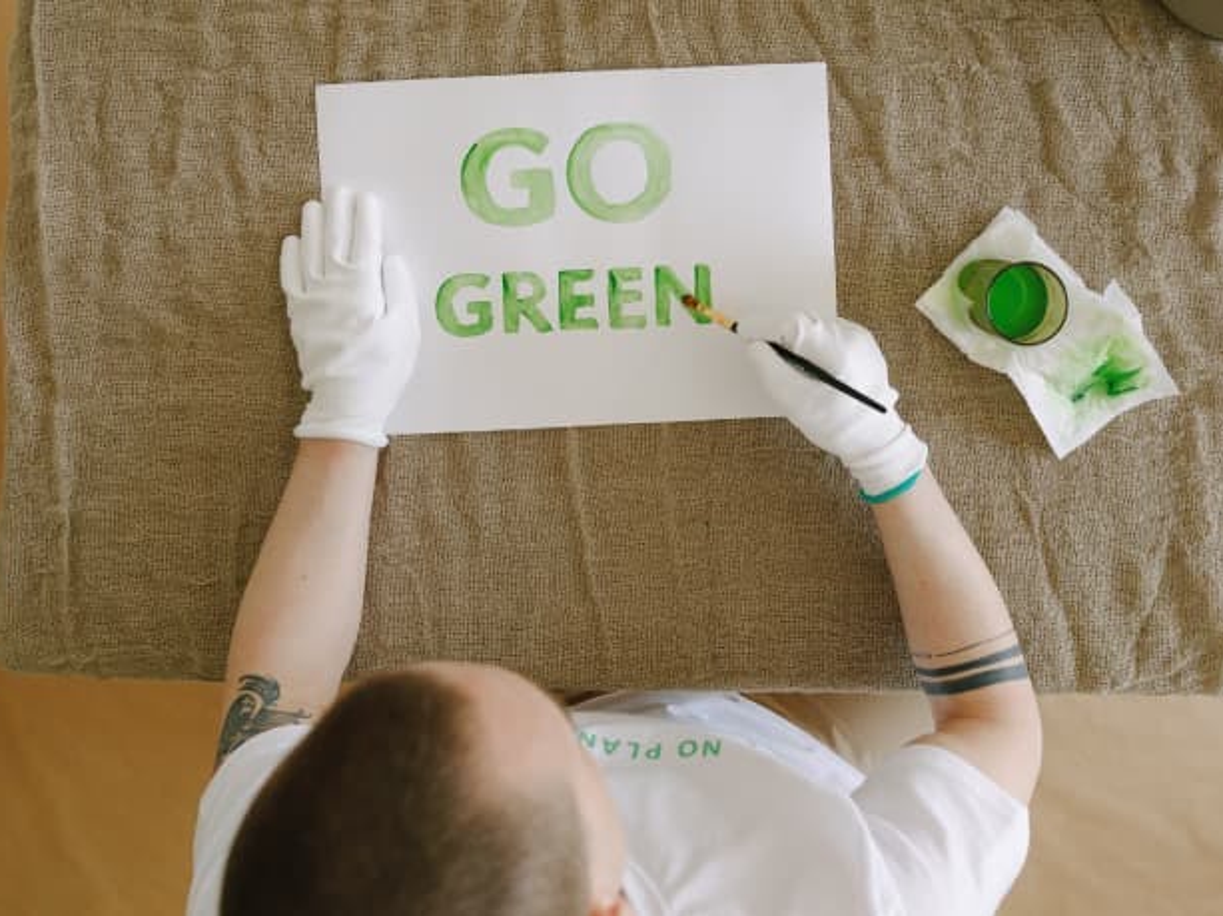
Q: Guess how far the white glove at [348, 318] is from the lens. Report lengths in centimeters.
A: 100.5 centimetres
Q: I'd like the distance from the camera to the paintbrush. Report lengths in centimeters.
A: 101.5 centimetres
Q: Range to the point at [763, 78] (centimeters)?
A: 106.2 centimetres
Q: how far away is the paintbrush at [783, 354] from the white glove at [348, 318]
Report lengths in centimeters.
A: 34.4 centimetres
